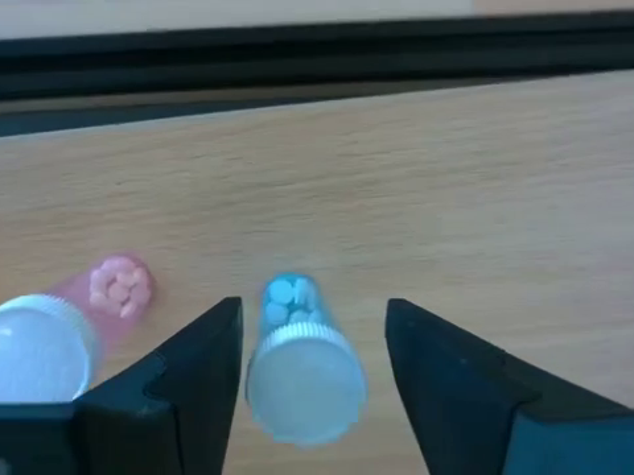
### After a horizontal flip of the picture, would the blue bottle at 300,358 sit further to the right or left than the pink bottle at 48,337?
left

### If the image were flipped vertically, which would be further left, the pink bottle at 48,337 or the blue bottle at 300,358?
the pink bottle

